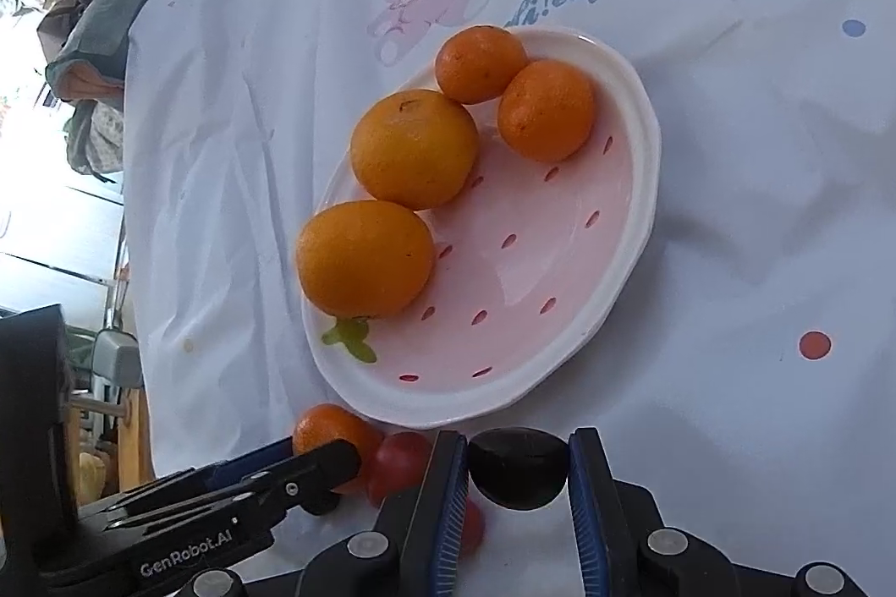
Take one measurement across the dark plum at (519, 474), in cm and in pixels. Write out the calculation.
Physical size ≈ 2.2 cm
Endpoints: (519, 427), (519, 511)
Size in the image = 511 - 427 = 84 px
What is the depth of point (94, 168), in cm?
69.0
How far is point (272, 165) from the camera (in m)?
0.342
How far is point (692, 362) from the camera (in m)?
0.162
